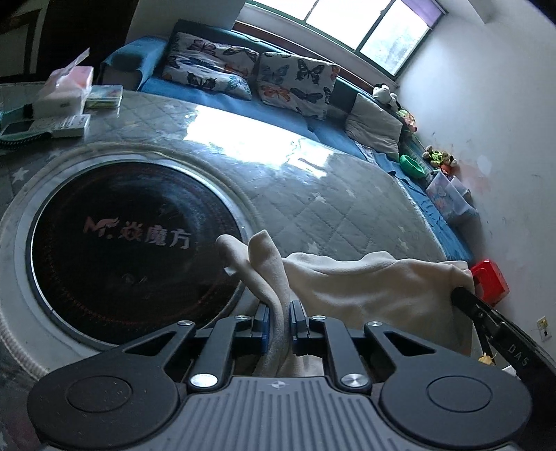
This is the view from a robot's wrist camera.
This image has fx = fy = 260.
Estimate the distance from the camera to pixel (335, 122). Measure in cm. 200.6cm.
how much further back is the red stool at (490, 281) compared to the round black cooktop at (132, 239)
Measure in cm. 109.3cm.
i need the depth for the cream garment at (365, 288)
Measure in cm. 20.7cm.
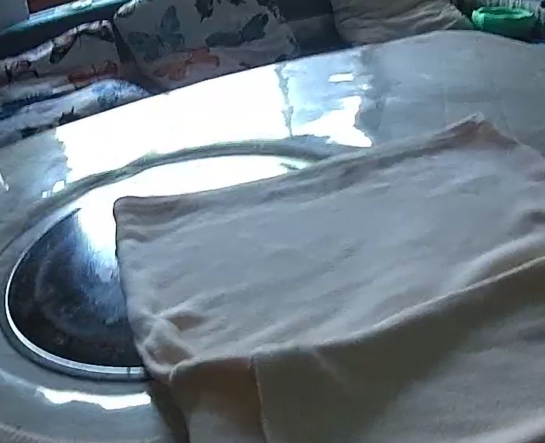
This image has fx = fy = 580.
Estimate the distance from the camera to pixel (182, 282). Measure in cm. 30.0cm.
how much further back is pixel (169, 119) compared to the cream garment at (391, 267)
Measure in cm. 28.1cm.
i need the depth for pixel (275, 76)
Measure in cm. 66.6cm.
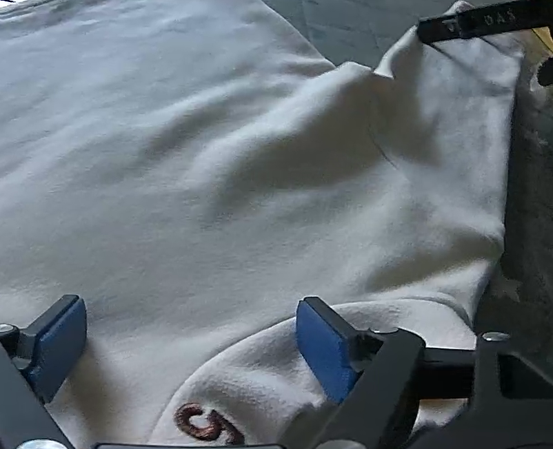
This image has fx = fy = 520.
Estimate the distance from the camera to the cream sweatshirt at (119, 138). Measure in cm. 22.3cm.
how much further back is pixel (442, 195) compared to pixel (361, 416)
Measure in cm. 16.3cm.
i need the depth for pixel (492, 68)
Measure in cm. 35.2cm.
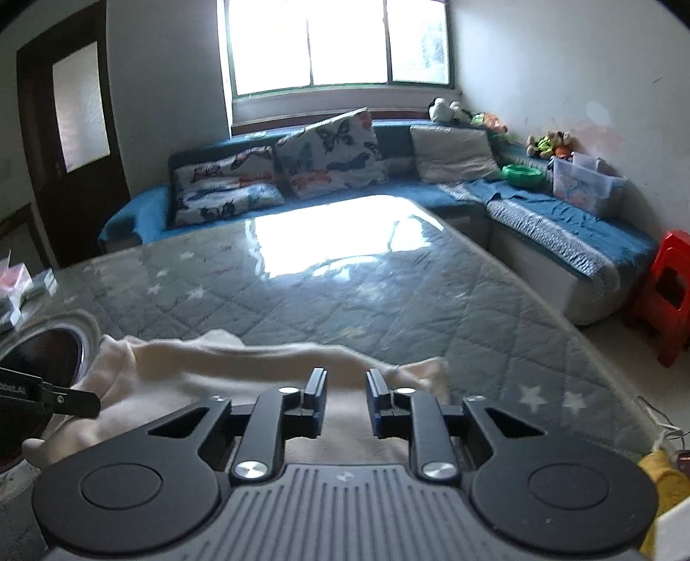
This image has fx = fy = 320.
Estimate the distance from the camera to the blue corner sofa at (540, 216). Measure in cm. 129.4cm.
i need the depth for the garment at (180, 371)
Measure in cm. 21.2cm.
